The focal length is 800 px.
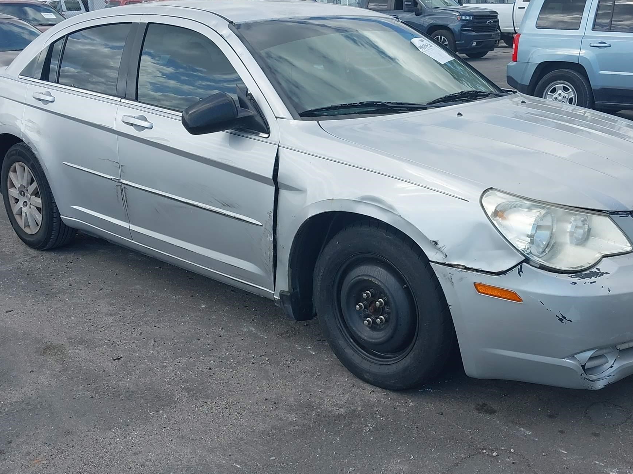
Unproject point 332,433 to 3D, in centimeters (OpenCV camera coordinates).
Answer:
(7, 81, 330)

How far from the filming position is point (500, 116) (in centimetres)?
409

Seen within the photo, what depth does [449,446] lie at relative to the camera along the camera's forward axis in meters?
3.16

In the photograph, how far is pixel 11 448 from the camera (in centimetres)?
331

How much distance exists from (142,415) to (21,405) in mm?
570

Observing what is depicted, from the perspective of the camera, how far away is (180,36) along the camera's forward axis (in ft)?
14.4

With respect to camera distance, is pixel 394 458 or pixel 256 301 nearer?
pixel 394 458

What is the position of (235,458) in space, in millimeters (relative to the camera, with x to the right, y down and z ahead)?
(-316, 868, 3163)

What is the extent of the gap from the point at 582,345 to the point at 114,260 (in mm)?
3569

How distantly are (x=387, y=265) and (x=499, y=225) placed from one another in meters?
0.56

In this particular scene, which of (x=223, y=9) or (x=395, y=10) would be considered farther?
(x=395, y=10)

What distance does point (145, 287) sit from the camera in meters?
5.07

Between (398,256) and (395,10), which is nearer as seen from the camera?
(398,256)

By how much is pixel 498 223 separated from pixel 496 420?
2.89 feet

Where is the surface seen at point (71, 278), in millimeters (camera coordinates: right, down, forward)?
(-1581, 267, 5279)

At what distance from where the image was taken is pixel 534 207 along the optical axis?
3051 mm

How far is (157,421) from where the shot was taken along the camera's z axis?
3469 mm

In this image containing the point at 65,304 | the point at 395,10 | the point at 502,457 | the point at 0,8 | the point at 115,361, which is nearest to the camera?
the point at 502,457

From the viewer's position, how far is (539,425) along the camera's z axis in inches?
130

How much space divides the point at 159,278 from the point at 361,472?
101 inches

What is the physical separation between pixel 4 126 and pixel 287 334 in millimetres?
2640

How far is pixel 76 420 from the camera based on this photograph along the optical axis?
351 centimetres

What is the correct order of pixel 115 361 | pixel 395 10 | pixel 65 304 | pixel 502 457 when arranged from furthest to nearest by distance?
pixel 395 10 > pixel 65 304 > pixel 115 361 > pixel 502 457
